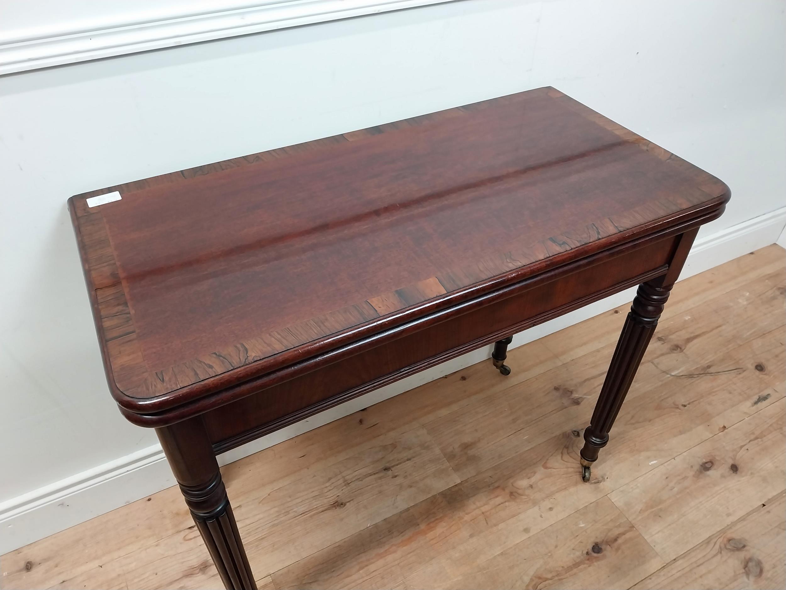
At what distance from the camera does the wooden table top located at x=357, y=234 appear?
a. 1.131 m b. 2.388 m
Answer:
a
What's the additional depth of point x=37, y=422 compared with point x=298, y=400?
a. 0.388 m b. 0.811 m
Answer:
a
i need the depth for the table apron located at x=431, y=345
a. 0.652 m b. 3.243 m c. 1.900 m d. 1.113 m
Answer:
d
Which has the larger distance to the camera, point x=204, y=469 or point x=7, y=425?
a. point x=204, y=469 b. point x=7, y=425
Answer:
b
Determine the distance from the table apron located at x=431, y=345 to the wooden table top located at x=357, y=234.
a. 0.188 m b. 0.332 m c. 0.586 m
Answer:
a
